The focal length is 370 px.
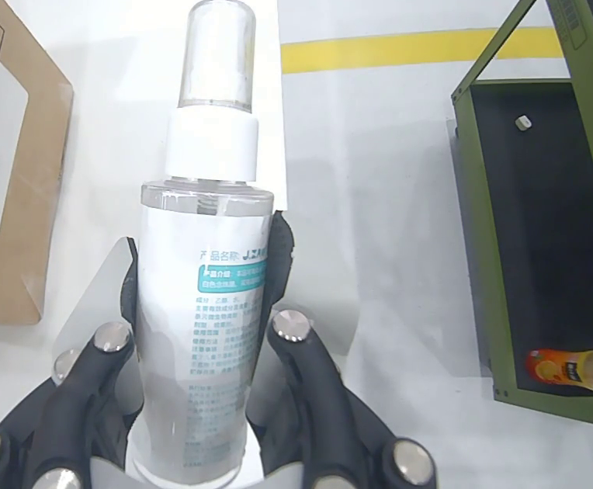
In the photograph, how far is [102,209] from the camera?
0.305 m

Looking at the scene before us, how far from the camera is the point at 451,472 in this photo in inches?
33.96

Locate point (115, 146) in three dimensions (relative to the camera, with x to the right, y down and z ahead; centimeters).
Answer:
(-16.8, -9.2, 31.9)

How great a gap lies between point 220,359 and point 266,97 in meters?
0.287

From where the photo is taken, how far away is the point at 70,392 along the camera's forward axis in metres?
0.066

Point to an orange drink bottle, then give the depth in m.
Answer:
(577, 369), 0.701 m

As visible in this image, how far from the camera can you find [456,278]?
96.5cm

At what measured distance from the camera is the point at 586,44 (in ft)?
1.882

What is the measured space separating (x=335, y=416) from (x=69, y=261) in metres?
0.301

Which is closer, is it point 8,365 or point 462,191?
point 8,365

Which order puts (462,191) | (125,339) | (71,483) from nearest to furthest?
(71,483) < (125,339) < (462,191)

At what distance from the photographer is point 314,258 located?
0.110 metres

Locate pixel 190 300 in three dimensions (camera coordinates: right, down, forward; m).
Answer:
(-0.029, 0.016, 0.099)

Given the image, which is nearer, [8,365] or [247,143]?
[247,143]

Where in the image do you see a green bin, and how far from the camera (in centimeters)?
(590, 201), 89.8 centimeters

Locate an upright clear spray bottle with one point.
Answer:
(208,287)

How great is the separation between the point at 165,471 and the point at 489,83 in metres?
1.001

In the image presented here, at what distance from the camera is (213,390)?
0.107 metres

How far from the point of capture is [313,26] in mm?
1110

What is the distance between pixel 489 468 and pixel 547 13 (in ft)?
3.972
